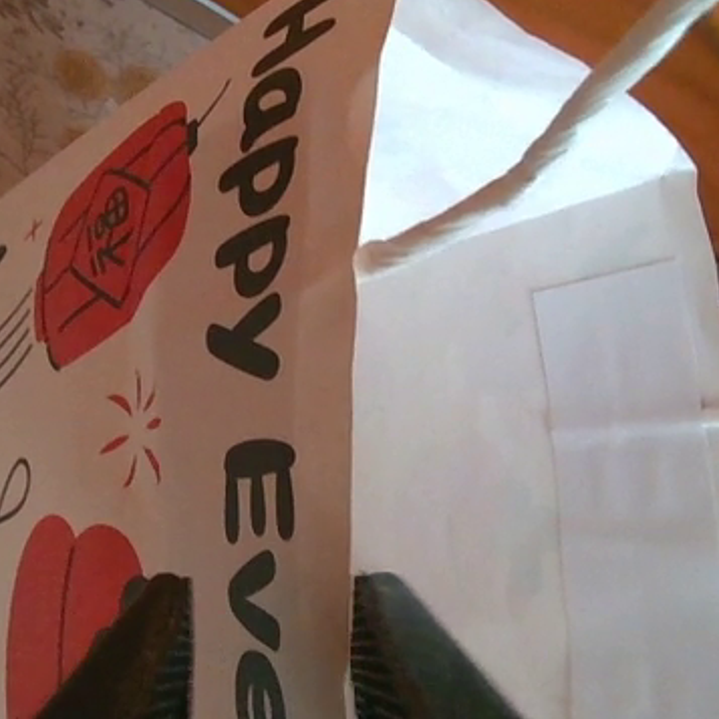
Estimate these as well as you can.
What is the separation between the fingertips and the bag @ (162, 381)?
50 millimetres
